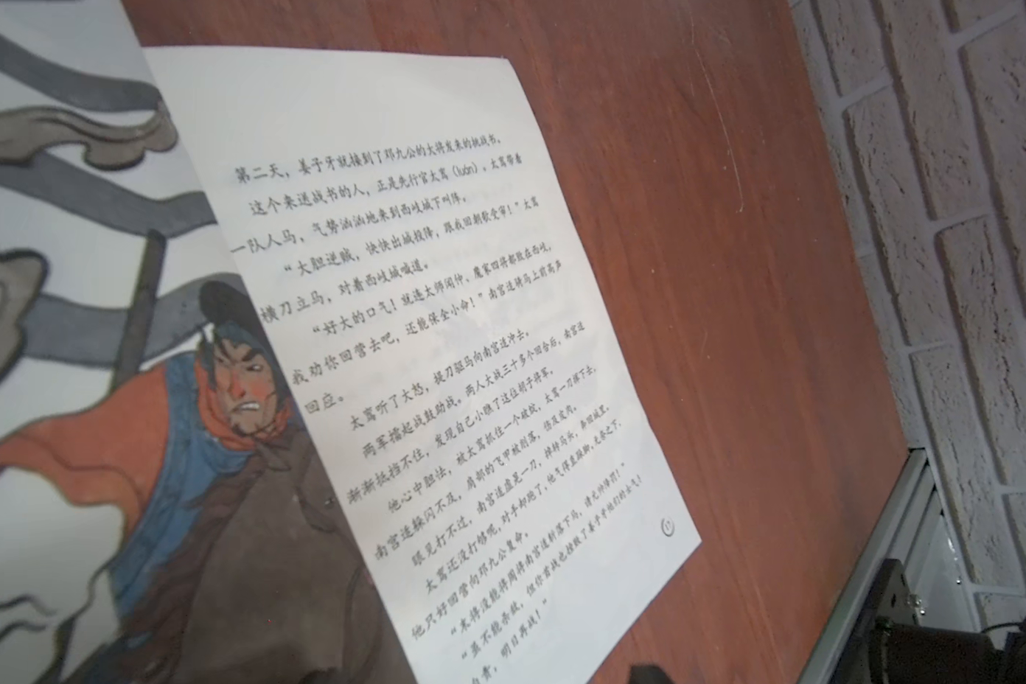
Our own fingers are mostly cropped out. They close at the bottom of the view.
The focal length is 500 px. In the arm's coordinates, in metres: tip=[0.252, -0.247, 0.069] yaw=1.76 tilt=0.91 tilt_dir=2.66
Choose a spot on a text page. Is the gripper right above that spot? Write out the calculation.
Text page: at (442, 343)
Going straight down, the gripper lands at: (385, 628)
Offset right in the picture ≈ 0.023 m
Offset up in the picture ≈ 0.080 m
Picture right, in the arm's axes = (cos(yaw), sin(yaw)) = (cos(1.76), sin(1.76)) = (-0.188, 0.982)
Picture up, in the arm's axes = (-sin(yaw), cos(yaw)) = (-0.982, -0.188)
Move = offset right × picture right + offset up × picture up = 0.023 × (-0.188, 0.982) + 0.080 × (-0.982, -0.188) = (-0.083, 0.008) m
New position = tip + move = (0.252, -0.247) + (-0.083, 0.008) = (0.169, -0.239) m
Distance to move = √((-0.083)² + 0.008²) = 0.083 m
Lined up (within 0.02 m)? 0.083 ≥ 0.02, so no
